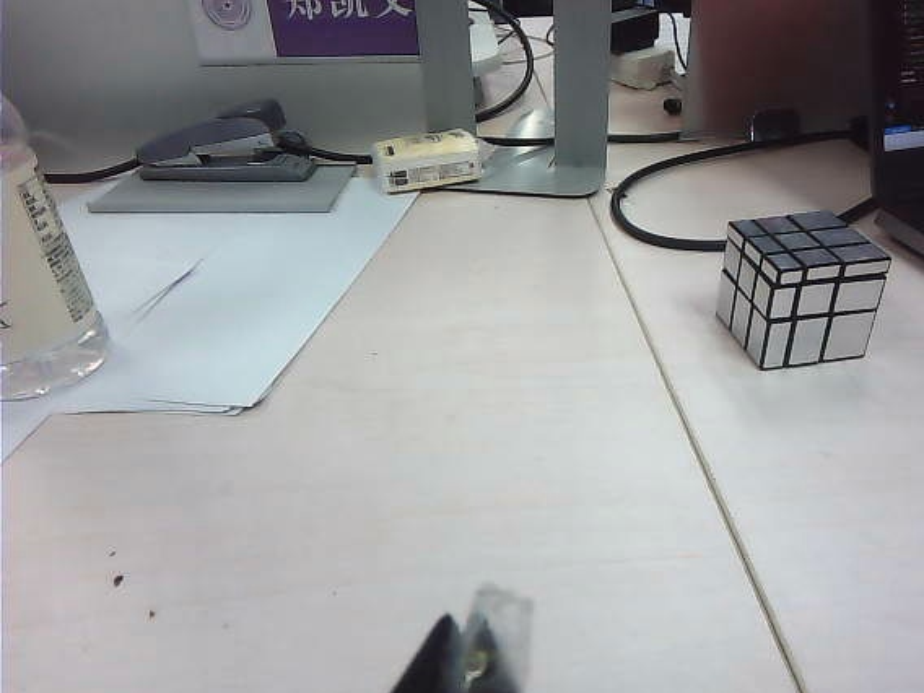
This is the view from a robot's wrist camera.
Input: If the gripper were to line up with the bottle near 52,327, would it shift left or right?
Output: left
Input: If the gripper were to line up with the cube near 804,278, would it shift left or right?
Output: right
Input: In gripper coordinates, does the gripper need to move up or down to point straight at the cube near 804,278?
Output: down
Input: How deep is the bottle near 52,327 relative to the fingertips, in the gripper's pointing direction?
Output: about 23.6 cm
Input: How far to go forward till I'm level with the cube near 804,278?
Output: about 24.4 cm
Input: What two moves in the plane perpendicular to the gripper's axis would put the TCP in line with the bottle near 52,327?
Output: 22.3 cm left, then 10.1 cm down
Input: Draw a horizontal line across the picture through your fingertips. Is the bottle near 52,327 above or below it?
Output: above
